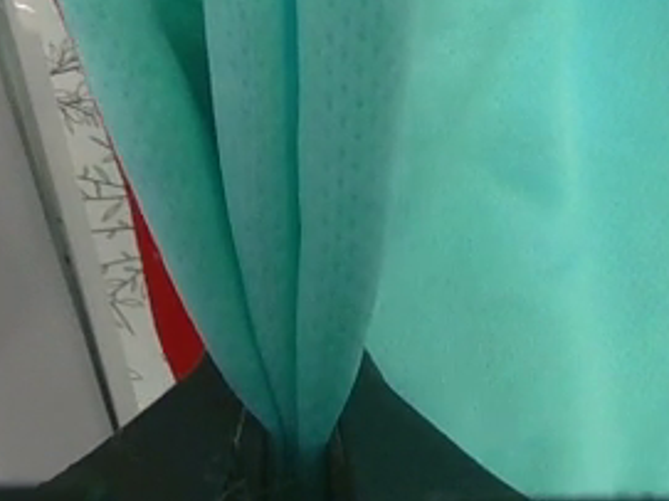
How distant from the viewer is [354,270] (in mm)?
104

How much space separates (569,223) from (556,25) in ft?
0.124

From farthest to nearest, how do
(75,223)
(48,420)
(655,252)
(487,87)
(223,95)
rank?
(48,420)
(75,223)
(655,252)
(487,87)
(223,95)

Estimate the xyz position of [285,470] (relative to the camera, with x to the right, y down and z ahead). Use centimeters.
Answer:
(-0.5, 2.3, 10.4)

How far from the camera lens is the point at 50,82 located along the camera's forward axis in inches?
9.84

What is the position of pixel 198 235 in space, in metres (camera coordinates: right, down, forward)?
(-0.015, -0.002, 0.104)

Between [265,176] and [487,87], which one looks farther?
[487,87]

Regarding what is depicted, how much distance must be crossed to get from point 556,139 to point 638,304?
0.040 m

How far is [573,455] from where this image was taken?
0.203 meters

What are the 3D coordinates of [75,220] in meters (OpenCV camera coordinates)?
(-0.072, -0.008, 0.266)

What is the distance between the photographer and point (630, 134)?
18.2cm

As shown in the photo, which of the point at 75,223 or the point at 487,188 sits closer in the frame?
the point at 487,188

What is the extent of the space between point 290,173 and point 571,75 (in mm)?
92

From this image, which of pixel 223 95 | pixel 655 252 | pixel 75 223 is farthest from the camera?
pixel 75 223

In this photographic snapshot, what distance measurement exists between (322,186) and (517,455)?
0.119 metres

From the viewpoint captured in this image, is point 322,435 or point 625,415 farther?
point 625,415

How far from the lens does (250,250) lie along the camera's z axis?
0.102 meters

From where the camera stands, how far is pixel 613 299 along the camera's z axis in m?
0.194

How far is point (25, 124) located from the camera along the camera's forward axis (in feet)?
0.927

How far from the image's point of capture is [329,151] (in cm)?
9.9

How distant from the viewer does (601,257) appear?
19.0 centimetres

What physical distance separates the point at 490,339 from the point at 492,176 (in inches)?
1.31

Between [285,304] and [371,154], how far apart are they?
1.8 centimetres
